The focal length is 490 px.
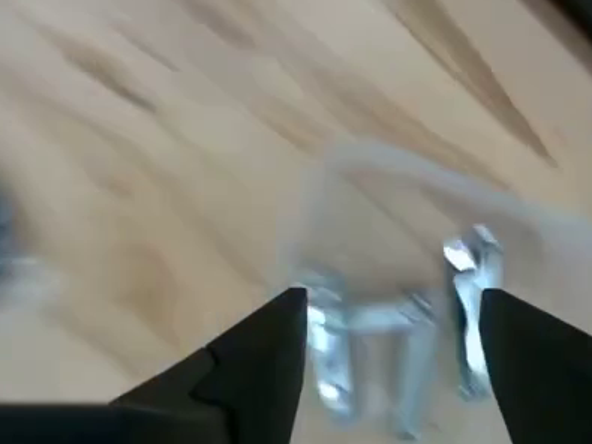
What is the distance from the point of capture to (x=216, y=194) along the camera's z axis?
0.715ft

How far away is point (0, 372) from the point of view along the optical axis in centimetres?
23.6

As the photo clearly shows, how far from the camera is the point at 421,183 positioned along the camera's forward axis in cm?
21.3

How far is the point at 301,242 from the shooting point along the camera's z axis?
22.0cm

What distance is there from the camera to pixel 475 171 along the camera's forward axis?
21.1 centimetres

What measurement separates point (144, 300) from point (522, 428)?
0.597 ft

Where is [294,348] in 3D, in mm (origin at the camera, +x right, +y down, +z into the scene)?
(0, 23, 90)

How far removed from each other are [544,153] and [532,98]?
25 mm

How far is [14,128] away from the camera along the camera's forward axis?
8.53 inches

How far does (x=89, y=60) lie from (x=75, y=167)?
45 millimetres

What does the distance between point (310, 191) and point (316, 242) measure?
23 millimetres

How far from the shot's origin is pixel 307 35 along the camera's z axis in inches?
8.05

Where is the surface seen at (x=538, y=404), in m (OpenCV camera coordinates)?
(0.040, 0.030, 0.075)

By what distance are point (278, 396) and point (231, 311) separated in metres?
0.149

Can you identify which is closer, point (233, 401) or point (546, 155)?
point (233, 401)

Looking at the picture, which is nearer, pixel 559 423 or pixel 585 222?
pixel 559 423

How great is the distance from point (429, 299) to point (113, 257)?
0.144 m

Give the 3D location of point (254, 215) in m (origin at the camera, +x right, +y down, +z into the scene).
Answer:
(-0.018, -0.003, 0.219)

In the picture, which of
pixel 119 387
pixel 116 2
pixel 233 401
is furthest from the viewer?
pixel 119 387

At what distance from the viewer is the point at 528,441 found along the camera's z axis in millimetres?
79

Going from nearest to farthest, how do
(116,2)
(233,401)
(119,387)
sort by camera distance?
1. (233,401)
2. (116,2)
3. (119,387)

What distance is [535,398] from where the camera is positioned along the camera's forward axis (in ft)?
0.250

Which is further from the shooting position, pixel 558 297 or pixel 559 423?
pixel 558 297
